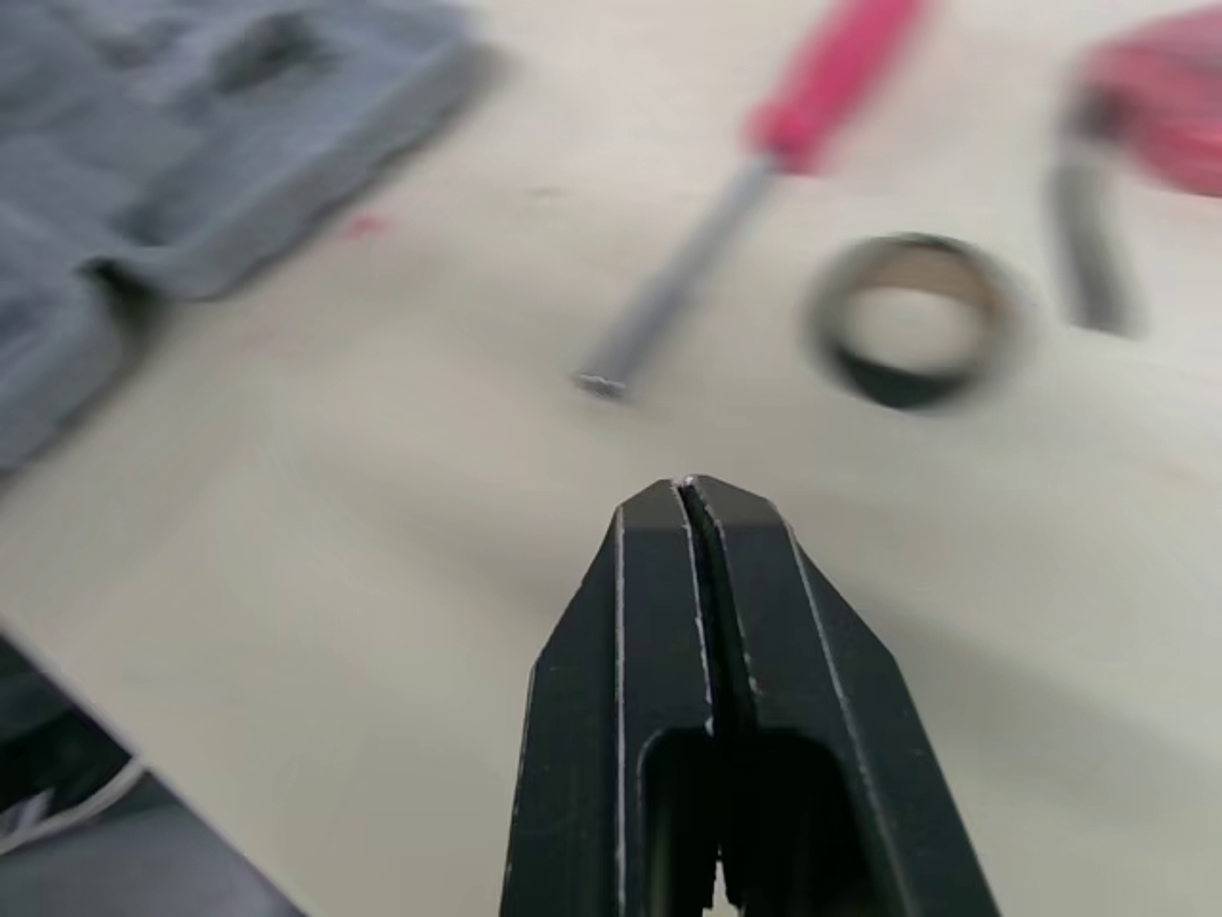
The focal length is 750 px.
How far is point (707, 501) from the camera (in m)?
0.08
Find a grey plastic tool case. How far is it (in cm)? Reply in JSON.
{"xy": [180, 134], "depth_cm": 22.6}
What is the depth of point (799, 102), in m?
0.21
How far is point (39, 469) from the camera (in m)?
0.18
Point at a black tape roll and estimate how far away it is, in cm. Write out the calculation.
Position in the image: (940, 266)
Endpoints: (826, 275), (998, 361)
Span in pixels = √((998 - 826)² + (361 - 275)²) = 192 px
True span ≈ 4.6 cm
Depth = focal length · true span / span in pixels = 750 · 4.6 / 192 = 18.0 cm
